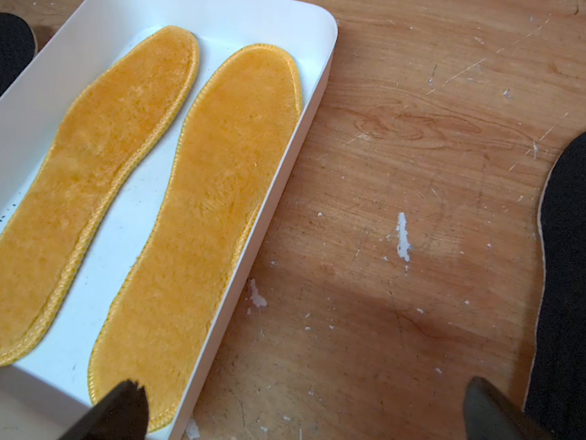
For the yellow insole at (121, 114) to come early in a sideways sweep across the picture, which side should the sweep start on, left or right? Left.
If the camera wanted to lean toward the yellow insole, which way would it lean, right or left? Left.
